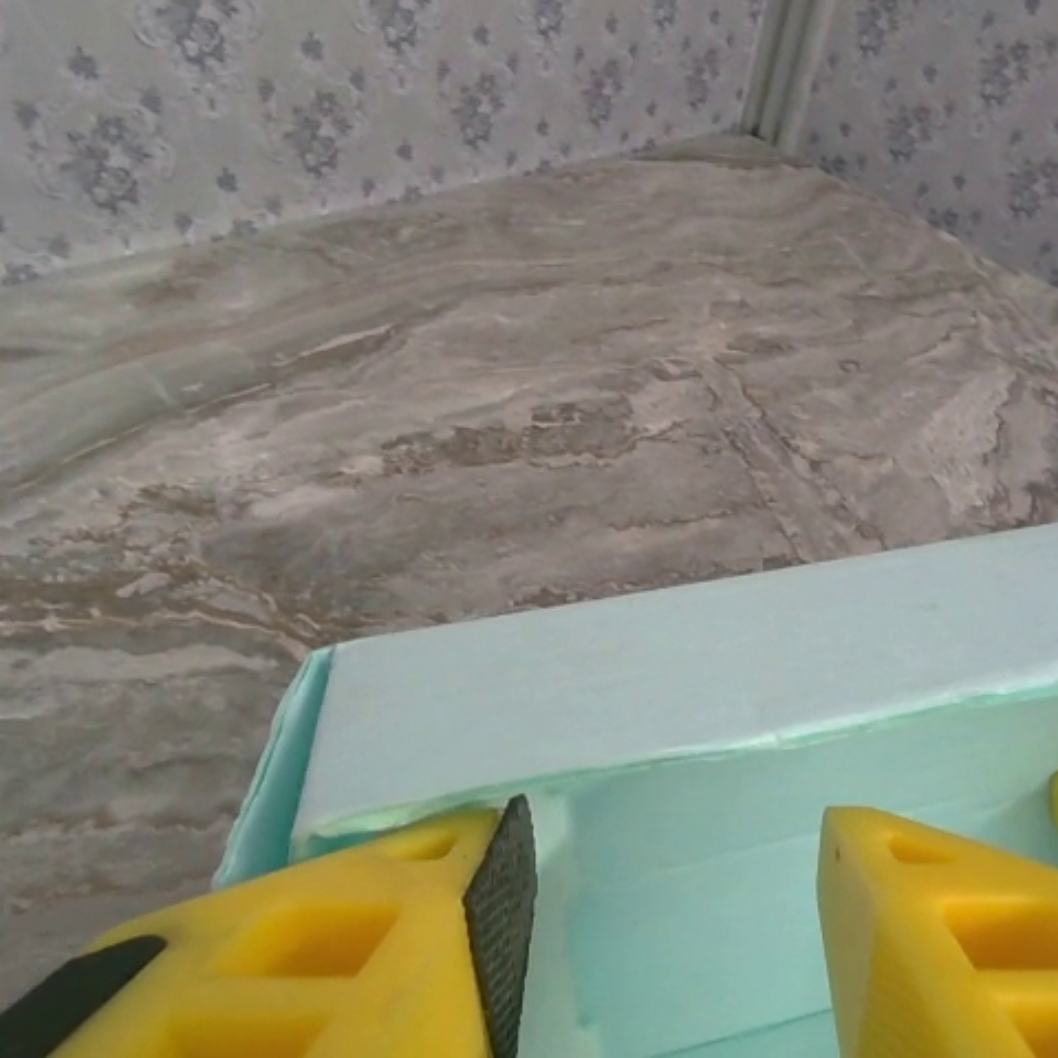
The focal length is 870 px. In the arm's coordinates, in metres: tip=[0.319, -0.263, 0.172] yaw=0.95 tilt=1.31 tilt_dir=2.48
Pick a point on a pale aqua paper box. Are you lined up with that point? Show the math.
Pale aqua paper box: at (677, 728)
Spot straight below the gripper: (668, 855)
Offset right in the picture ~ -0.001 m
Offset up in the picture ~ 0.008 m
Picture right, in the arm's axes = (cos(yaw), sin(yaw)) = (cos(0.95), sin(0.95)) = (0.582, 0.813)
Picture up, in the arm's axes = (-sin(yaw), cos(yaw)) = (-0.813, 0.582)
Move = offset right * picture right + offset up * picture up = -0.001 * (0.582, 0.813) + 0.008 * (-0.813, 0.582) = (-0.007, 0.004) m
New position = tip + move = (0.319, -0.263) + (-0.007, 0.004) = (0.312, -0.259) m
Distance to move = sqrt((-0.007)**2 + 0.004**2) = 0.008 m
Lined up (within 0.02 m)? 0.008 < 0.02, so yes
